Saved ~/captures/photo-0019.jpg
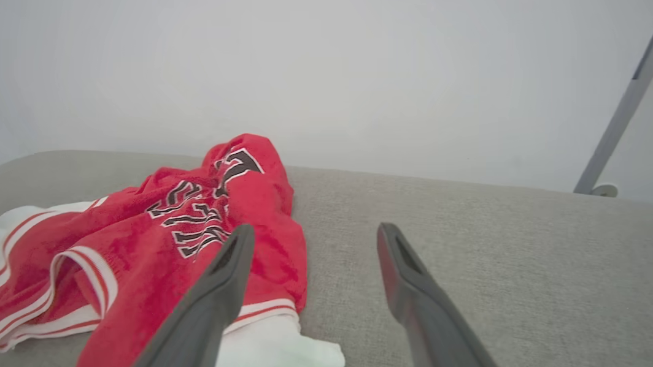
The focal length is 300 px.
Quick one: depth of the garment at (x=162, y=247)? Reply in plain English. 243 millimeters, roughly.
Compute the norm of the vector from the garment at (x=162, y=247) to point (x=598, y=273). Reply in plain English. Best guess: 365 millimeters.
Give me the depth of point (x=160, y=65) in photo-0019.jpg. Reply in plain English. Looks like 529 millimeters.
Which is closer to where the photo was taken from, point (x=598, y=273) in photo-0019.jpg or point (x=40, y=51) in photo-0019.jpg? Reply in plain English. Point (x=598, y=273) in photo-0019.jpg is in front.
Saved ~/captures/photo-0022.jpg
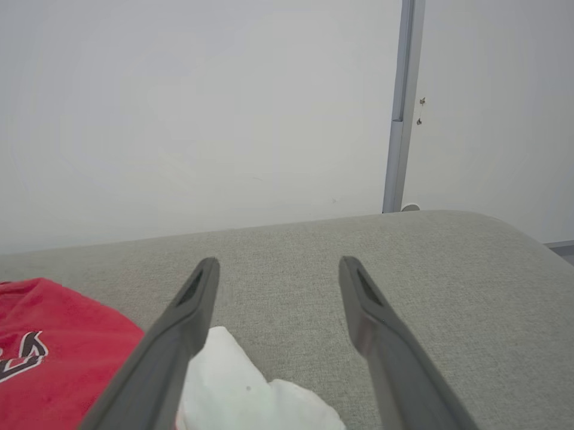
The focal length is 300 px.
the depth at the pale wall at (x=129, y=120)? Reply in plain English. 486 millimeters, roughly.
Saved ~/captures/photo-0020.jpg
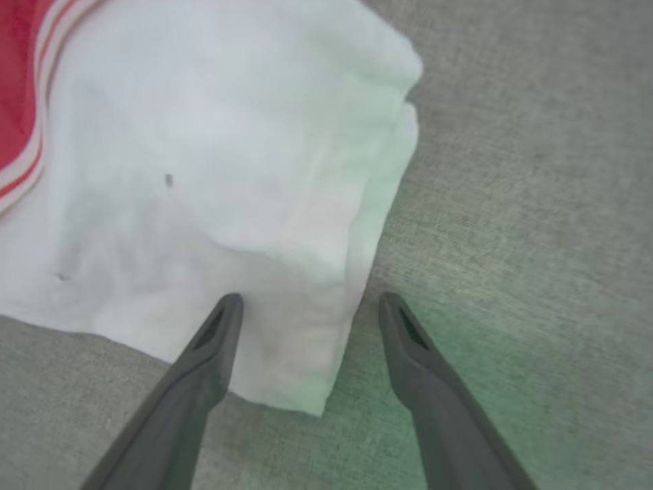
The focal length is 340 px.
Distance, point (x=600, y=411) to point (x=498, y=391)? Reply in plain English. roughly 35 millimeters
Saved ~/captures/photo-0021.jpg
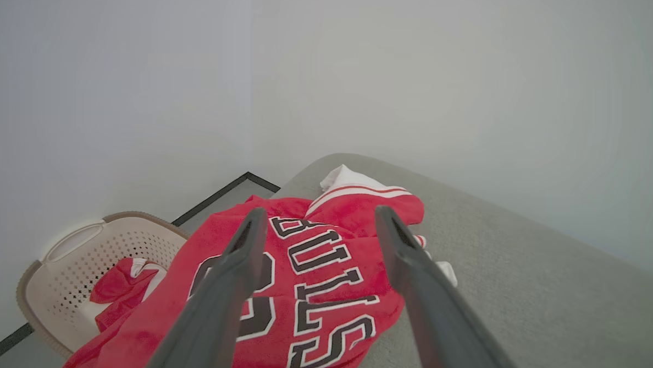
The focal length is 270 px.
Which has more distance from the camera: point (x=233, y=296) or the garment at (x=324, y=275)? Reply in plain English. The garment at (x=324, y=275) is more distant.
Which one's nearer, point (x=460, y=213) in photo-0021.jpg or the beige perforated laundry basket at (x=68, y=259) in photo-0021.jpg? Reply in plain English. Closer: point (x=460, y=213) in photo-0021.jpg
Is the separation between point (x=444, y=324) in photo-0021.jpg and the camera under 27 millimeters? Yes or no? No.
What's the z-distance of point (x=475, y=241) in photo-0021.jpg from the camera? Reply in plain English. Roughly 351 millimeters from the viewpoint.
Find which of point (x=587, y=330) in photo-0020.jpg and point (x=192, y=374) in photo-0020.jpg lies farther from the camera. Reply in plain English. Point (x=587, y=330) in photo-0020.jpg lies farther out.
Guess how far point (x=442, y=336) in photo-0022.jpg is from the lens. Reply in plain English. Around 244 millimeters.
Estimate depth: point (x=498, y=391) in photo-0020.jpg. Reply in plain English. Close to 117 millimeters.
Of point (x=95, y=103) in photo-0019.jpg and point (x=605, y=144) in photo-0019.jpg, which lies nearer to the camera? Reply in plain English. Point (x=605, y=144) in photo-0019.jpg, I think.
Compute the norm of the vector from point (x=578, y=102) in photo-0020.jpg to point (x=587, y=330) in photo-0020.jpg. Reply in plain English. Estimated: 83 millimeters.
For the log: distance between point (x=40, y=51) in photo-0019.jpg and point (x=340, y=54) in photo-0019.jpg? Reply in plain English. roughly 602 millimeters
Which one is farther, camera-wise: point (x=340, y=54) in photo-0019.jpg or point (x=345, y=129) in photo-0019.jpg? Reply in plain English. Point (x=345, y=129) in photo-0019.jpg sits farther back.
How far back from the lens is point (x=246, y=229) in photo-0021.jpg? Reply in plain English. That's 92 millimeters.
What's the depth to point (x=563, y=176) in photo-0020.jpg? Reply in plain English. Point (x=563, y=176) in photo-0020.jpg sits about 125 millimeters away.
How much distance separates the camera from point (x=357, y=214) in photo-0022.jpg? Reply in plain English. It's roughly 627 millimeters from the lens.
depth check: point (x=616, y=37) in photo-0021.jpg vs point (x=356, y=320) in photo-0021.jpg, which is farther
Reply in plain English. That's point (x=616, y=37) in photo-0021.jpg.
